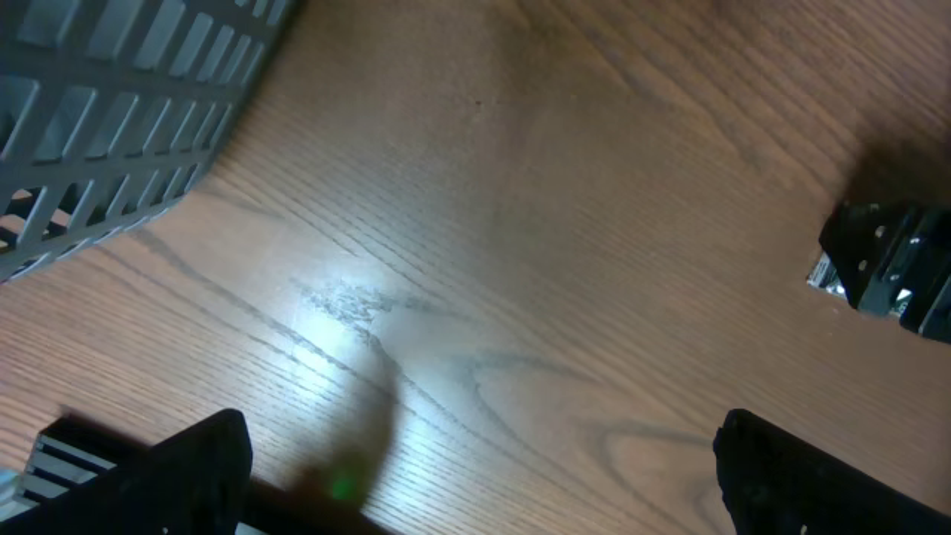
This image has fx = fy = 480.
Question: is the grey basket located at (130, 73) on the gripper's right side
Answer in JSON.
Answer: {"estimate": false}

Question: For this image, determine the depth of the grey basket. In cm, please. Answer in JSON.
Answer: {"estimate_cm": 15.9}

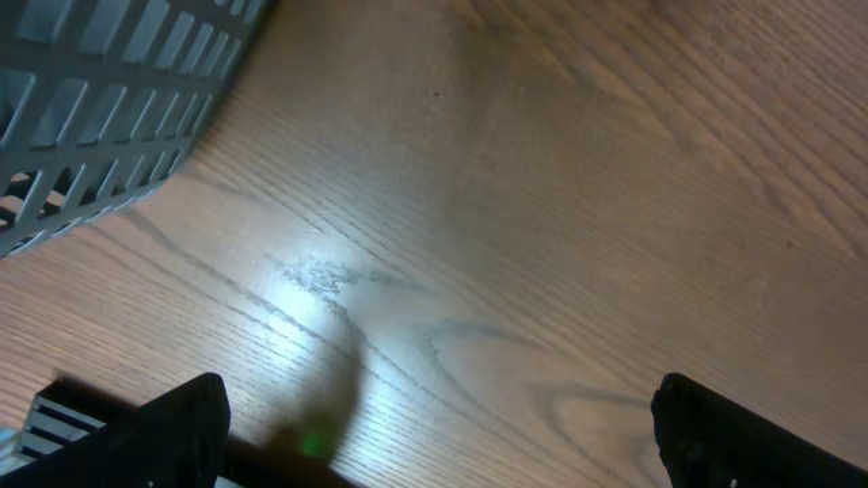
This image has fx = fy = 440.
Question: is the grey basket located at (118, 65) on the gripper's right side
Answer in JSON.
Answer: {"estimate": false}

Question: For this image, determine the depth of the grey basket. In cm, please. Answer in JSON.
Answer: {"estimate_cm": 15.9}

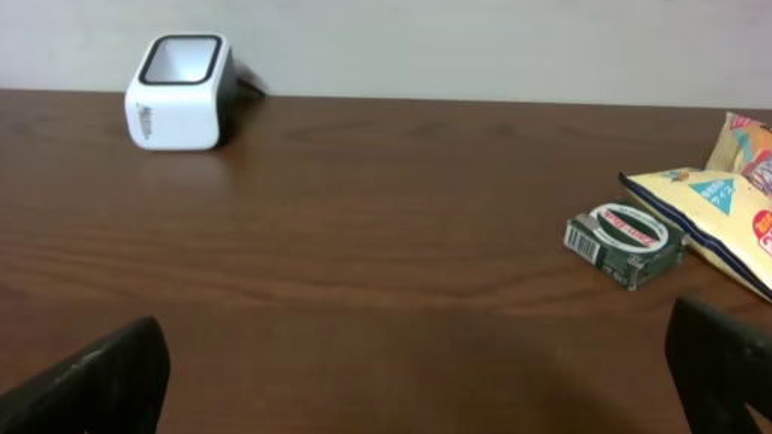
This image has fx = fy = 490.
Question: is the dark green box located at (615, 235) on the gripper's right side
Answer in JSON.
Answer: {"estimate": true}

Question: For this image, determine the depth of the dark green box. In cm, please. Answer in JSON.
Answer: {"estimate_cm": 35.3}

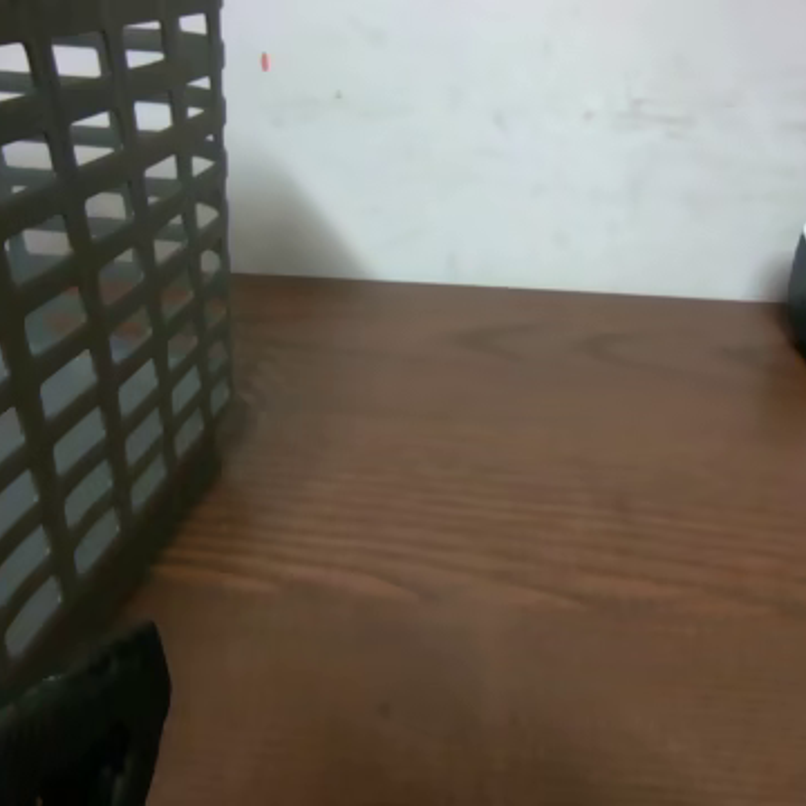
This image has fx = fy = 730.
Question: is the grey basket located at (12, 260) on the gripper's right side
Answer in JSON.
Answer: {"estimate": false}

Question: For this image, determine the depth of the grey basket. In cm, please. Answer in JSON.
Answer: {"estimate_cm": 21.0}

